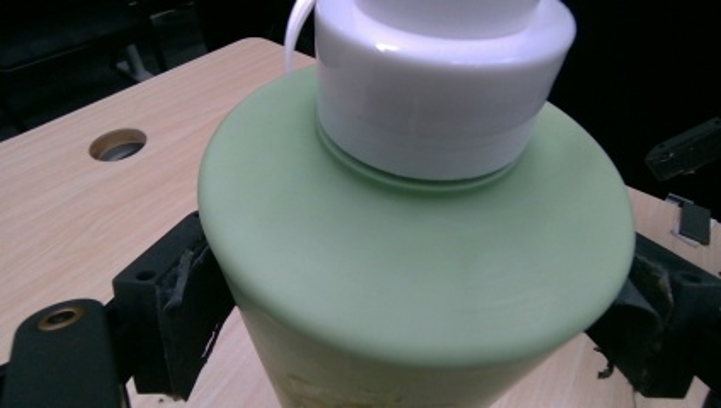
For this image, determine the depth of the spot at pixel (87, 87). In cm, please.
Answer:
It's 148.5 cm away.
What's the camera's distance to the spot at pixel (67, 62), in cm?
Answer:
I'd estimate 93.5 cm.
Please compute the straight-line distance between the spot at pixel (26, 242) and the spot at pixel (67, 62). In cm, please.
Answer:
Roughly 92.4 cm.
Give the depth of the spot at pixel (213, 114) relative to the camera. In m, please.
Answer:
0.386 m or so.
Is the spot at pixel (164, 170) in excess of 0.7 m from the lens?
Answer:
nope
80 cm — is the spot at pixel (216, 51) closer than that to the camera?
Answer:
yep
